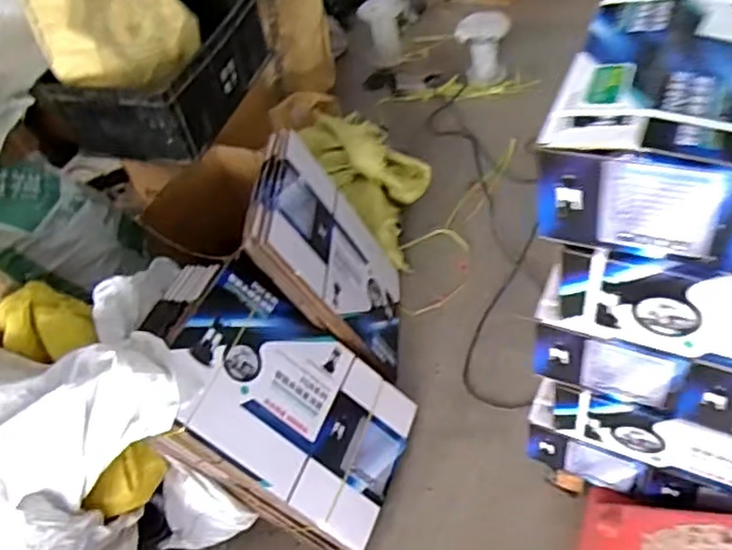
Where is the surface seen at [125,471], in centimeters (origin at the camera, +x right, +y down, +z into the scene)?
(-48.0, 39.2, 126.0)

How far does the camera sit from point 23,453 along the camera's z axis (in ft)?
3.45

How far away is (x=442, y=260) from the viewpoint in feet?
6.38

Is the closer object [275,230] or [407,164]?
[275,230]

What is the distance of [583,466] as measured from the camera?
1304 mm

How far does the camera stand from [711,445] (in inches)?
40.96

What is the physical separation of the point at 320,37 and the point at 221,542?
1.82 meters

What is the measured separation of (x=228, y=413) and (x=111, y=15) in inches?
46.27

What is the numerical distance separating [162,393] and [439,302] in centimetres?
94.6

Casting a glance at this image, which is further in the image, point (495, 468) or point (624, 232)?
point (495, 468)

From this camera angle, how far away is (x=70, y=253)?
1.69 meters

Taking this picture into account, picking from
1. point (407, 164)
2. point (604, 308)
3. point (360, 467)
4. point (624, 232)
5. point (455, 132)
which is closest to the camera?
point (624, 232)

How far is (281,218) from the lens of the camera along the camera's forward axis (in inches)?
56.05

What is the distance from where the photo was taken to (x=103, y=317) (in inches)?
53.36

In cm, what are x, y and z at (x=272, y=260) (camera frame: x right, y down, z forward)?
(-20.6, -3.1, 139.5)

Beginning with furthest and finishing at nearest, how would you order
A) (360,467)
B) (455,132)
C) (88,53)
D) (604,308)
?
(455,132) → (88,53) → (360,467) → (604,308)

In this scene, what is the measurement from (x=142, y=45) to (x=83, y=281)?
2.284 feet

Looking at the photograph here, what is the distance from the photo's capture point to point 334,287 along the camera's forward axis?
1.54 meters

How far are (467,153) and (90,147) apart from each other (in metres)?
1.26

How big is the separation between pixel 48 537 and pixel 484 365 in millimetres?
1108

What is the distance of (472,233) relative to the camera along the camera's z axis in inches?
77.63

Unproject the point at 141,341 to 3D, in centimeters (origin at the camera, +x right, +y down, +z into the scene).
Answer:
(-44.5, 13.2, 125.4)

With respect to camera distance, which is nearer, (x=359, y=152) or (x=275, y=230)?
(x=275, y=230)
